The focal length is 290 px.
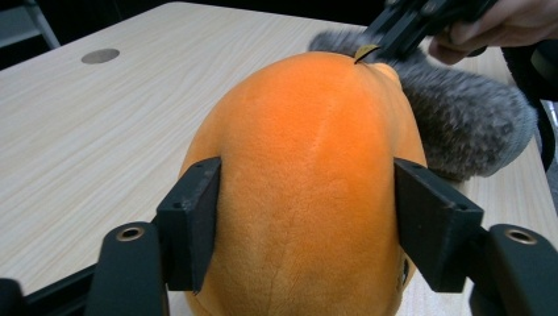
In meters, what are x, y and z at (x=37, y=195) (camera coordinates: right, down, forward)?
(-0.187, 0.029, 0.219)

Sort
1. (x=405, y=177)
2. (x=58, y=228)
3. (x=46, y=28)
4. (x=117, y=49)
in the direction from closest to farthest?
(x=405, y=177) < (x=58, y=228) < (x=117, y=49) < (x=46, y=28)

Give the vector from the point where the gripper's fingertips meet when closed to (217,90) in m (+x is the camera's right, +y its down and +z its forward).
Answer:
(-0.079, -0.085, 0.211)

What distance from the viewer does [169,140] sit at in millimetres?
264

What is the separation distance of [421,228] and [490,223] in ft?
0.531

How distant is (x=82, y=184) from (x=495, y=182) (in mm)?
326

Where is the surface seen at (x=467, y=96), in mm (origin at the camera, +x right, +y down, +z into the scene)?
(109, -36, 165)

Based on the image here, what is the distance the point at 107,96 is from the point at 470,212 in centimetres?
35.8

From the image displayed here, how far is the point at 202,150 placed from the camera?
10.2cm

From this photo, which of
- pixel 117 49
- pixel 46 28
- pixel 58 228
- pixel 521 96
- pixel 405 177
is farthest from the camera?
pixel 46 28

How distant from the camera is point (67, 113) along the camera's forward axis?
11.71 inches

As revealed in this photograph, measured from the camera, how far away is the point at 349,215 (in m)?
0.077

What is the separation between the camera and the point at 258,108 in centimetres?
8.8

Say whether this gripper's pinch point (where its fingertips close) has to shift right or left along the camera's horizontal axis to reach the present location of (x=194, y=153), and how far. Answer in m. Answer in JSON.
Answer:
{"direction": "left", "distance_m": 0.041}

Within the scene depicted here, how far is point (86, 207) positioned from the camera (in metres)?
0.210

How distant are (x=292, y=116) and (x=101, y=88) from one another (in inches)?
13.17

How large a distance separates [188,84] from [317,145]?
29.4 centimetres

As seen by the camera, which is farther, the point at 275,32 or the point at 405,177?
the point at 275,32

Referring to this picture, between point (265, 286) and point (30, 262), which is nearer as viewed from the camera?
point (265, 286)

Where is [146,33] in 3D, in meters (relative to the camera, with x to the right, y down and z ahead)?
(-0.213, -0.200, 0.456)

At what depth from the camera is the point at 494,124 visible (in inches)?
6.34

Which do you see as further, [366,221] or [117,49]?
[117,49]

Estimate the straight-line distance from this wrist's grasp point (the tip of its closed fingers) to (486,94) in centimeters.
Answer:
12.8

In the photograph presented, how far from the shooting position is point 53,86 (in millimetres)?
340

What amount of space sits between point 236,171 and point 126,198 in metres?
0.169

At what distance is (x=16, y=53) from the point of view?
1.669 m

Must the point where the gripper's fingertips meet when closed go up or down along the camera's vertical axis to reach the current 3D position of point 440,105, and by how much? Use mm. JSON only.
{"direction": "up", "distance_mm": 38}
